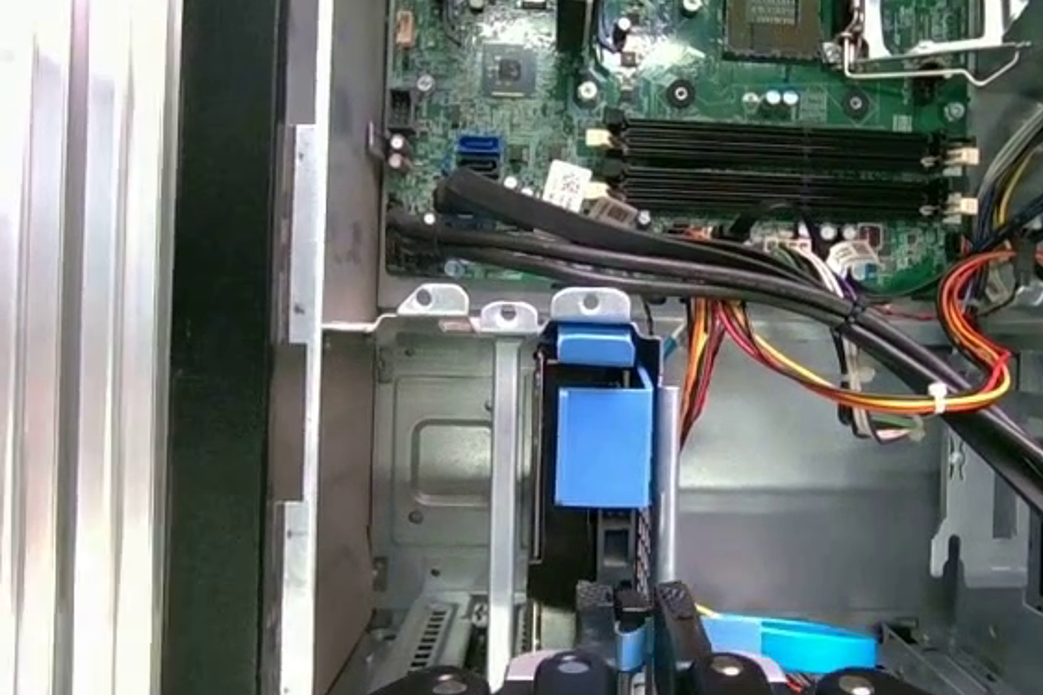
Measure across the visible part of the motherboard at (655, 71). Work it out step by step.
True size ≈ 24.2 cm
Edges: (390, 61), (965, 83)
Size in pixels = sqrt((965 - 390)^2 + (83 - 61)^2) = 575 px
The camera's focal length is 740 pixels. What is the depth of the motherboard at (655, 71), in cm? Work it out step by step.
Depth = focal length * true size / size in pixels = 740 * 24.2 / 575 = 31.1 cm
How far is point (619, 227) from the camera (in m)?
0.232
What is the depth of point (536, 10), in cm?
30.1
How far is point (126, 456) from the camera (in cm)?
30.8
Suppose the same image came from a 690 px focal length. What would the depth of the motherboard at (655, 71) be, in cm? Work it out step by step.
Depth = focal length * true size / size in pixels = 690 * 24.2 / 575 = 29.0 cm
